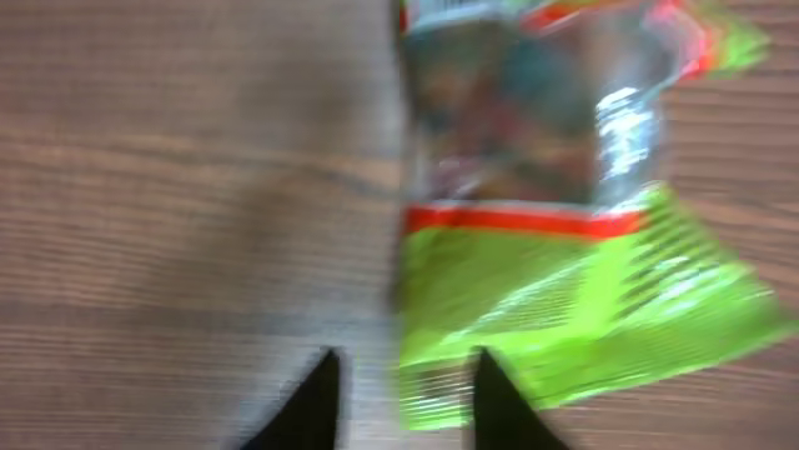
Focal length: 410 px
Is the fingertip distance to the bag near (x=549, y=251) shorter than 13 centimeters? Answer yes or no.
yes
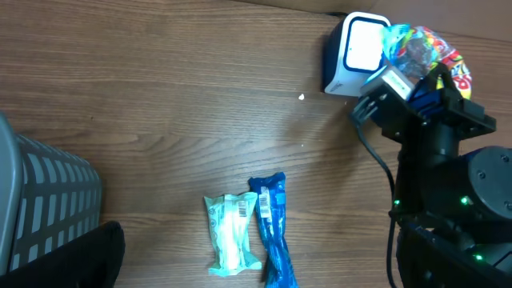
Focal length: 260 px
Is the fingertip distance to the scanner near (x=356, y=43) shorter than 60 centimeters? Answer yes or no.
yes
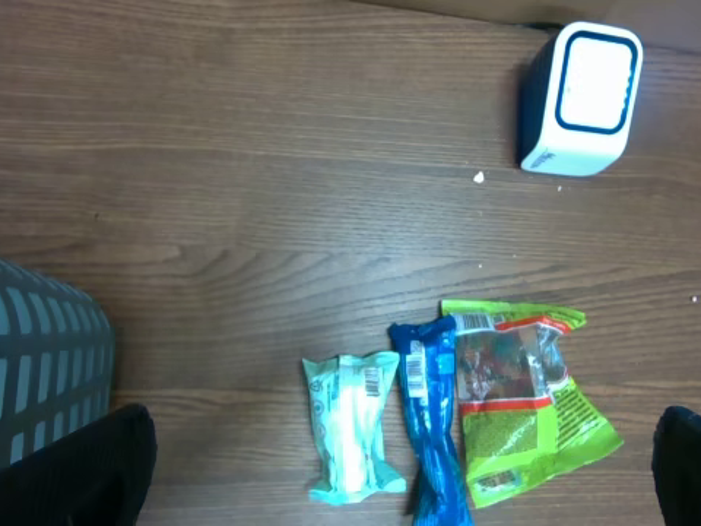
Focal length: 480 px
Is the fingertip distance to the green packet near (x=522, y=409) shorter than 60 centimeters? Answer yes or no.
yes
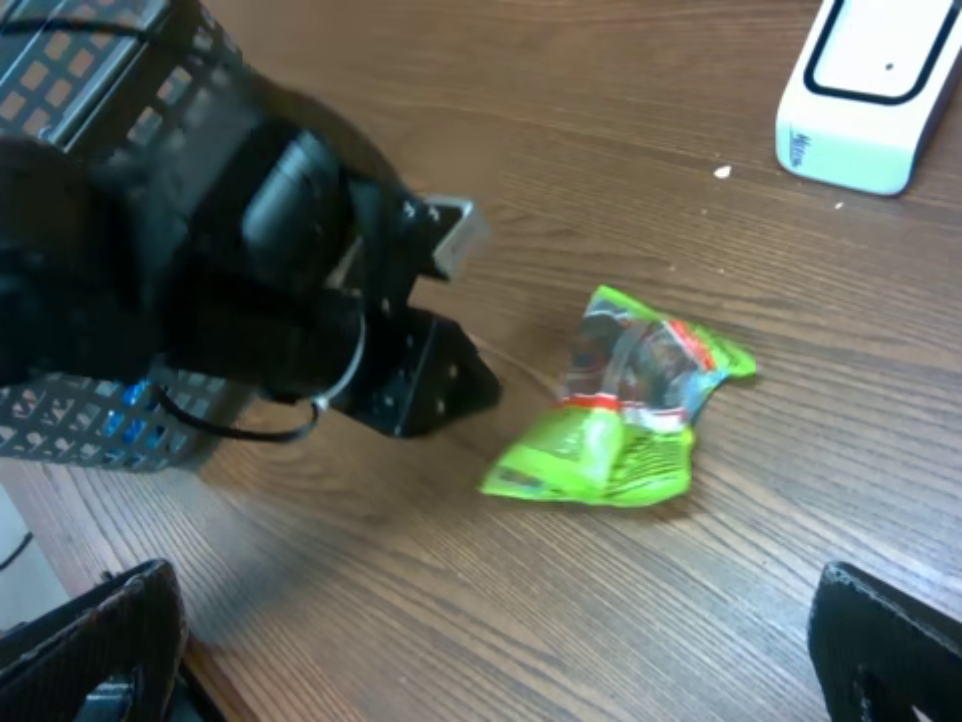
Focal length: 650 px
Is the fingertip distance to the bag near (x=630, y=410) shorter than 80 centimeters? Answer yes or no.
yes
